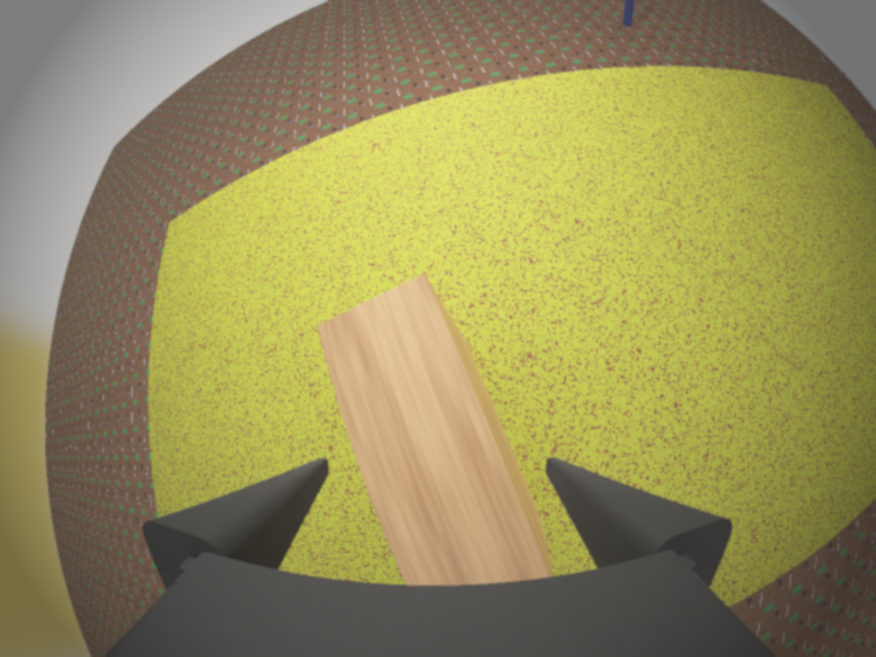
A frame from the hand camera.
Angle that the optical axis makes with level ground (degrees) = 70 degrees
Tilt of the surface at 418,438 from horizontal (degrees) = 0 degrees
